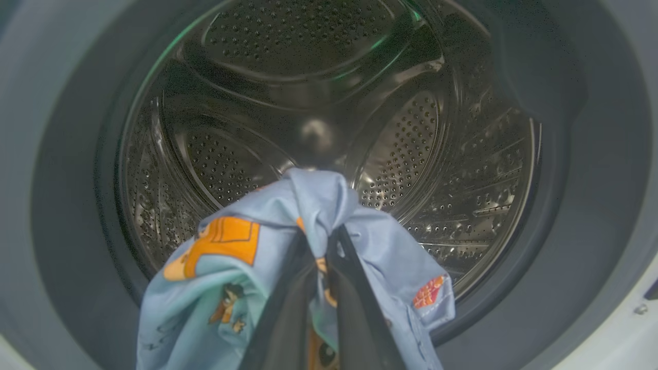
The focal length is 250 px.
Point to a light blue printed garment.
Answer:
[231, 273]

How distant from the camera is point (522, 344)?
6.90 inches

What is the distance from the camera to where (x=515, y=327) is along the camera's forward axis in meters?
0.187

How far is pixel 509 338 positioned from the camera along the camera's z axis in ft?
0.609

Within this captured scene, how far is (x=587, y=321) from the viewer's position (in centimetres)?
14.2
